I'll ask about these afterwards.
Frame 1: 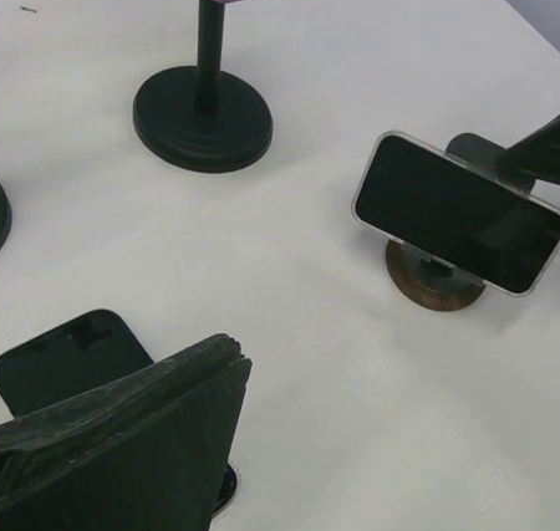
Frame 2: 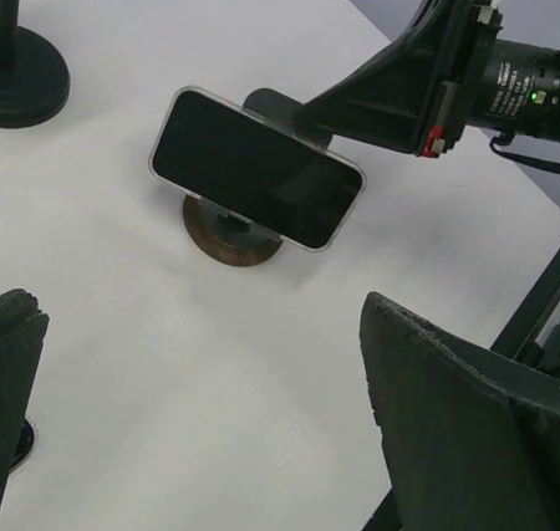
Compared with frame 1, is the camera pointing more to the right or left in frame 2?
right
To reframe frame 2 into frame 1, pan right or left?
left
